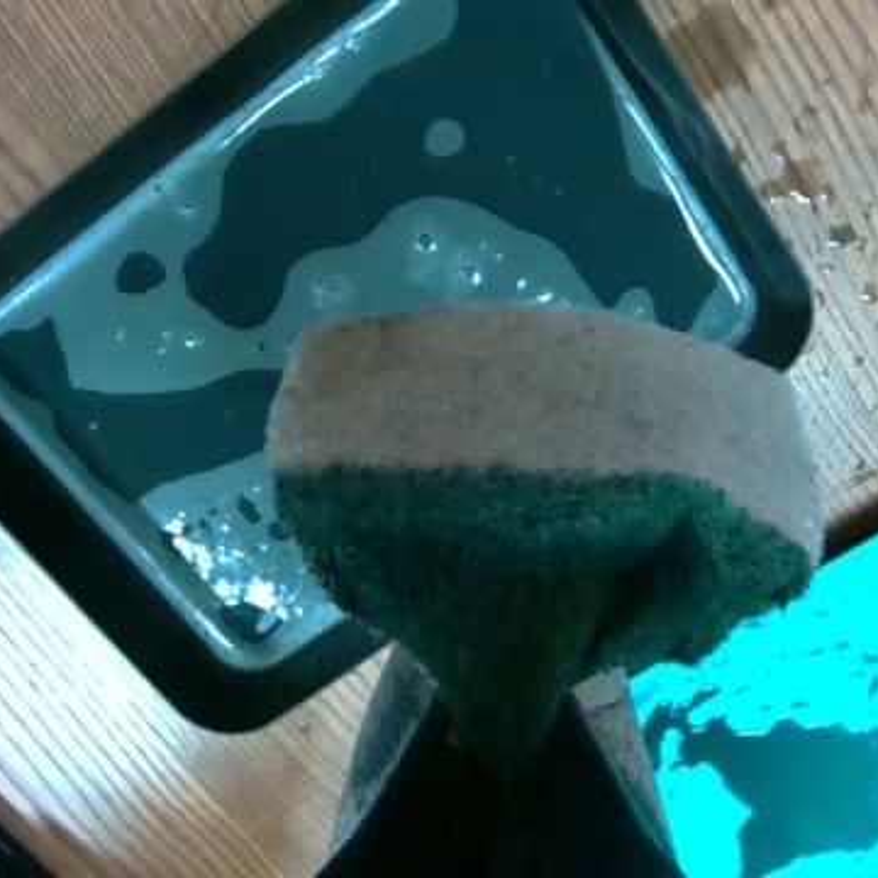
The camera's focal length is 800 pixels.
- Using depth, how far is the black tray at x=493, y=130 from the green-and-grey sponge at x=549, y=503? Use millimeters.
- 242 millimeters
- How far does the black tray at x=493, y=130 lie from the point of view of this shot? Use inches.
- 11 inches
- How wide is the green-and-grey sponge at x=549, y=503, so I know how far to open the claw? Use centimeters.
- 4 centimeters
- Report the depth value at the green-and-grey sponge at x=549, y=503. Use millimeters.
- 66 millimeters
